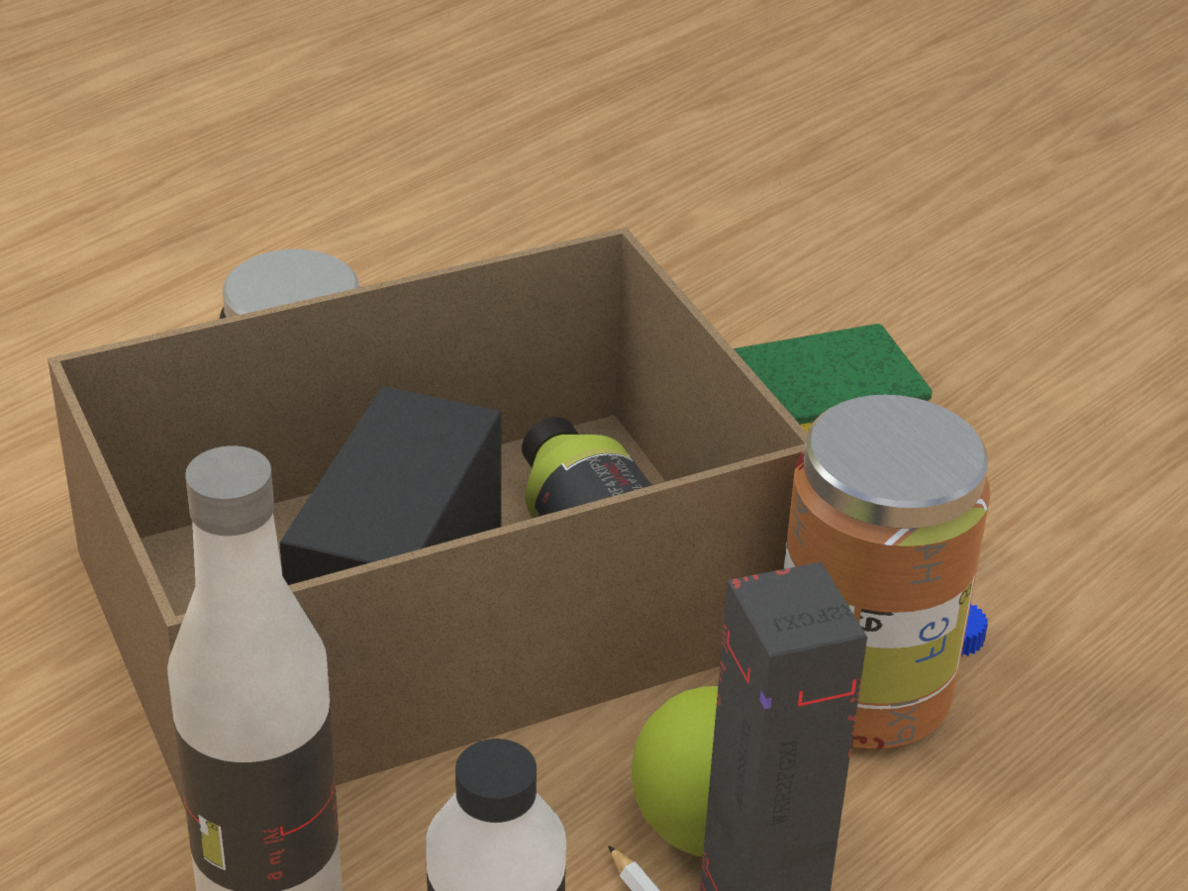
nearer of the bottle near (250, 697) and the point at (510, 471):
The bottle near (250, 697).
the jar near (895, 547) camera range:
35.1 inches.
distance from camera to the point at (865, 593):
35.8 inches.
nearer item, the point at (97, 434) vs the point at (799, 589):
The point at (799, 589).
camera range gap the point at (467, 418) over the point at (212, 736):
8.7 inches.
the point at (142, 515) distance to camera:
41.8 inches.
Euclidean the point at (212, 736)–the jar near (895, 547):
11.6 inches.
